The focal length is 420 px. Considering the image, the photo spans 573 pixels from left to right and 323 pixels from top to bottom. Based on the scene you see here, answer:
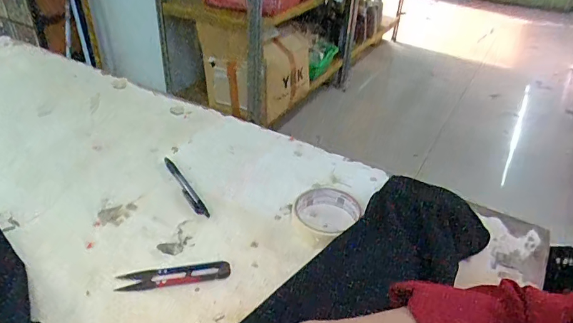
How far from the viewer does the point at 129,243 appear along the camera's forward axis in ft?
1.609

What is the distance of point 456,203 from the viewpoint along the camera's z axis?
1.740 feet

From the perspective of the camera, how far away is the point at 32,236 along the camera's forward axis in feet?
1.583

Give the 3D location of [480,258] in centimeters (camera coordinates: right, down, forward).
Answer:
(22.3, 11.1, 48.7)

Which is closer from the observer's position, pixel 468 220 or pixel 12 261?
pixel 12 261

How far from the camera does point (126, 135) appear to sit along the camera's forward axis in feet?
2.230

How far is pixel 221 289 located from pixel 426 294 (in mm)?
211

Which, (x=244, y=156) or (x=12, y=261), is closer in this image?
(x=12, y=261)

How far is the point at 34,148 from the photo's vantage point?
0.651m

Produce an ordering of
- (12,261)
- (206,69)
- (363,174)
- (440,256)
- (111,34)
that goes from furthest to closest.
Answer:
1. (111,34)
2. (206,69)
3. (363,174)
4. (440,256)
5. (12,261)

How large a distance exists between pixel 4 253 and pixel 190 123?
0.329 metres

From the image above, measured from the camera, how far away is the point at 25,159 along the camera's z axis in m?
0.633

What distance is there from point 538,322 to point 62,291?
42.9 cm

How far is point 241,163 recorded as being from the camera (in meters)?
0.648

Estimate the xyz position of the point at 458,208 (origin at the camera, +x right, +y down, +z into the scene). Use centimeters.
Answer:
(21.5, 5.9, 52.8)

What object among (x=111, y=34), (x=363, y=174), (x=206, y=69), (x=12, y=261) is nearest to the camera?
(x=12, y=261)

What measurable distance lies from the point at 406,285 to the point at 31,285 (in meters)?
0.367

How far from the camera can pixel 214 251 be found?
1.586 ft

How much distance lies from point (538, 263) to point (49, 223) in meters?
0.574

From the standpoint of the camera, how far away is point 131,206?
1.805 ft

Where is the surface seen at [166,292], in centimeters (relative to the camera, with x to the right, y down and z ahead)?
(-12.4, 13.5, 43.5)

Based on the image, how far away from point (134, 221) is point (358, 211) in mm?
278

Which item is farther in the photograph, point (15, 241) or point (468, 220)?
point (468, 220)
